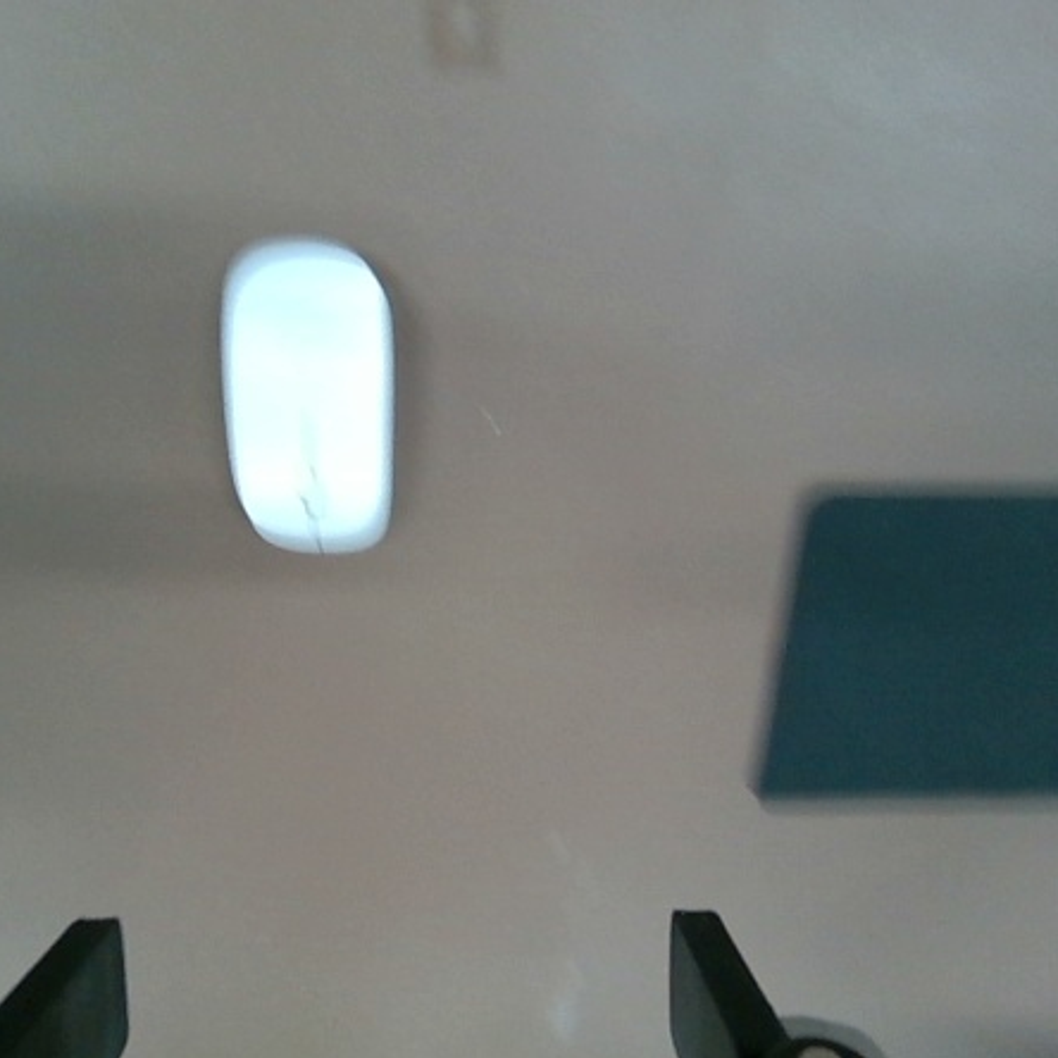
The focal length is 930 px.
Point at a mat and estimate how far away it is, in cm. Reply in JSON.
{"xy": [987, 644], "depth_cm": 41.4}
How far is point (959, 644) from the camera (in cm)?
41.3
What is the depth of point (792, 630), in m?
0.408
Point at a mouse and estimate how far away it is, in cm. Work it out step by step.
Pixel: (310, 394)
Opposite edges: (307, 239), (307, 554)
Apparent span = 554 − 239 = 315 px
Physical span ≈ 12.3 cm
Depth = focal length × physical span ÷ apparent span = 930 × 12.3 ÷ 315 = 36.3 cm
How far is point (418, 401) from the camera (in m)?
0.359
